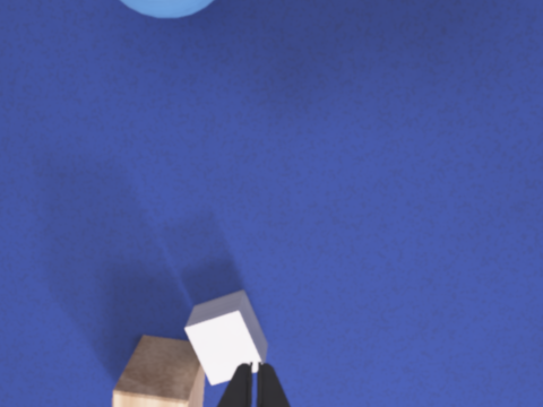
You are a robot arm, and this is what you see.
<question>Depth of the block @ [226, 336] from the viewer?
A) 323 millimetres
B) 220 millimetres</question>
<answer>A) 323 millimetres</answer>
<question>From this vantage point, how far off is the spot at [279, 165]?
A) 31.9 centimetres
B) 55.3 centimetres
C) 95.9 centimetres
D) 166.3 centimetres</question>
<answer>A) 31.9 centimetres</answer>
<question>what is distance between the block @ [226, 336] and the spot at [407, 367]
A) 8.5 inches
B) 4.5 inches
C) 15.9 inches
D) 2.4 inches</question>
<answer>B) 4.5 inches</answer>
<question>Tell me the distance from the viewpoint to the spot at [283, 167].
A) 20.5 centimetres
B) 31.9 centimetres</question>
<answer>B) 31.9 centimetres</answer>
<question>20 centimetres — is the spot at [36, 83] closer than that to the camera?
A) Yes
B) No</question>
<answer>B) No</answer>
